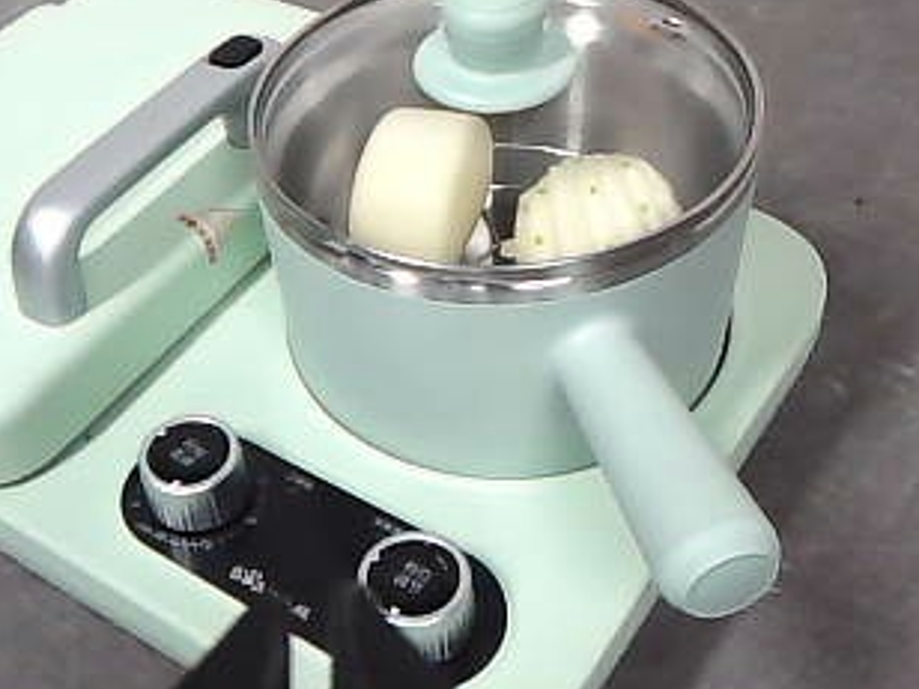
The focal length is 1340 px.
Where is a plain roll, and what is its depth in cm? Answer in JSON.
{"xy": [422, 183], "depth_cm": 43.5}
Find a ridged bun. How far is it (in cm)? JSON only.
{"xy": [607, 213], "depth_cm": 41.5}
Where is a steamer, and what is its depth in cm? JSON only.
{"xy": [505, 240], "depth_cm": 45.2}
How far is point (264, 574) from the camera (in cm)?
40.9
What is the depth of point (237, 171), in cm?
49.3
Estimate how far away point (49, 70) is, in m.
0.554
